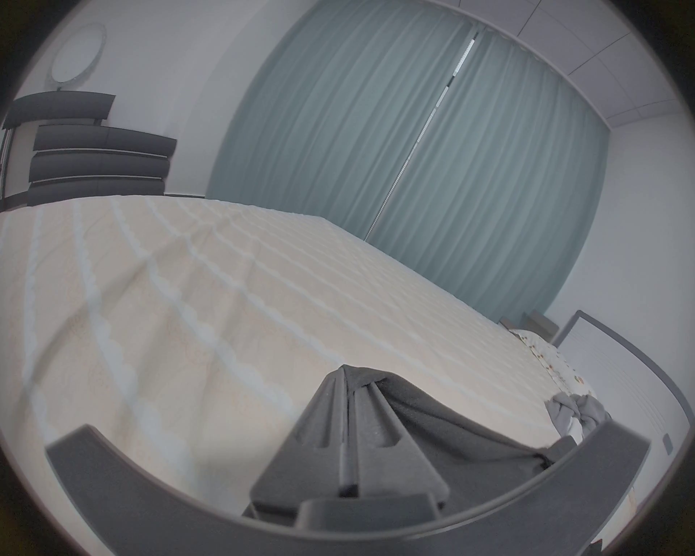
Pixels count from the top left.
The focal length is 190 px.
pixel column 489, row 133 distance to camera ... 92 centimeters
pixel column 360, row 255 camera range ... 70 centimeters
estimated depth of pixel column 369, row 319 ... 29 centimeters
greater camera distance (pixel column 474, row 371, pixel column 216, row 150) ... pixel column 216, row 150
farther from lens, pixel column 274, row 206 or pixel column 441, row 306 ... pixel column 274, row 206
